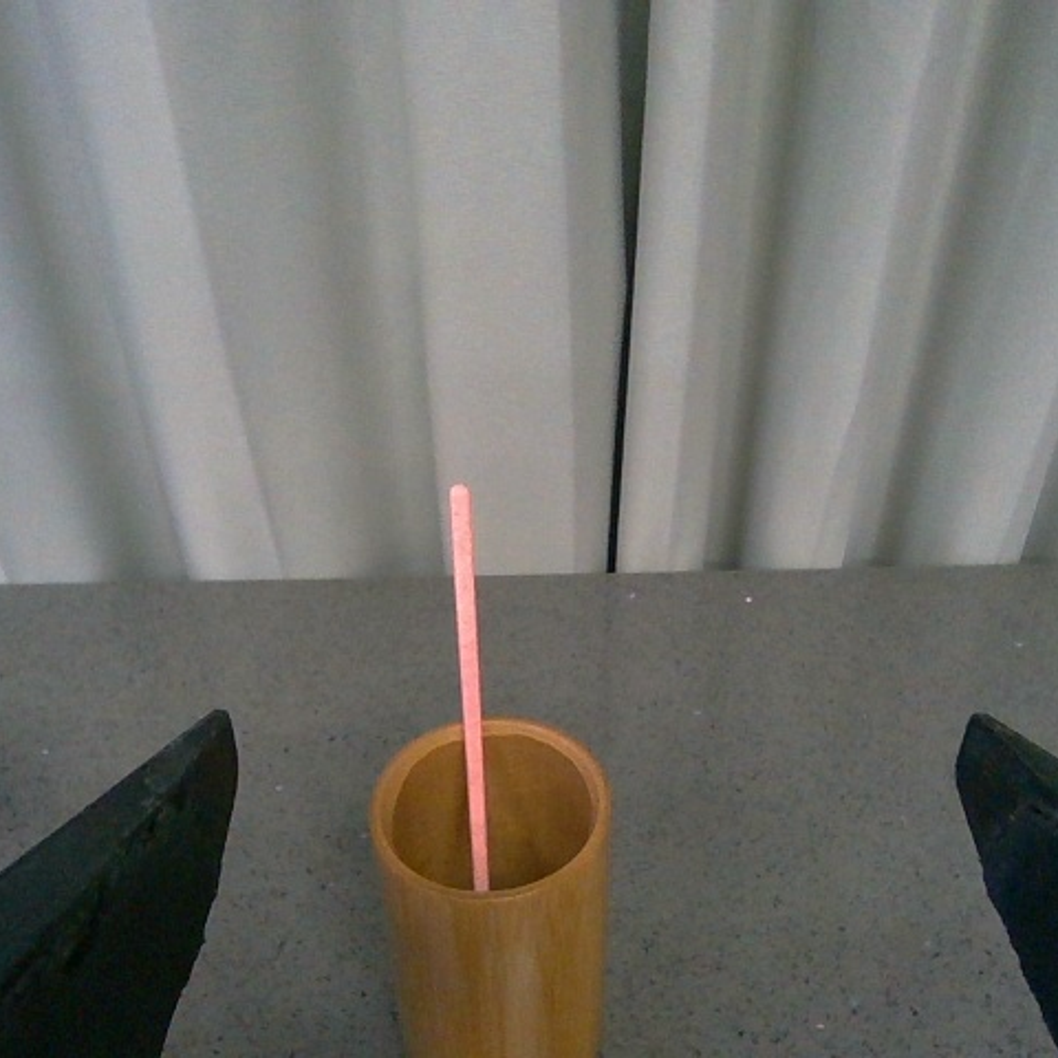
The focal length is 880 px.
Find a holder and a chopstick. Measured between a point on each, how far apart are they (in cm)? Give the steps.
Holder: pixel (490, 970), depth ≈ 27.2 cm
Chopstick: pixel (468, 684), depth ≈ 31.2 cm
Offset in the image plane ≈ 8.4 cm
Depth offset = 31.2 − 27.2 = 4.0 cm
Total distance = √(offset in the image plane² + depth offset²) = √(8.4² + 4.0²) = 9.3 cm
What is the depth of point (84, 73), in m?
0.49
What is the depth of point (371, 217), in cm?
55.1
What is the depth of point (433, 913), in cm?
26.5
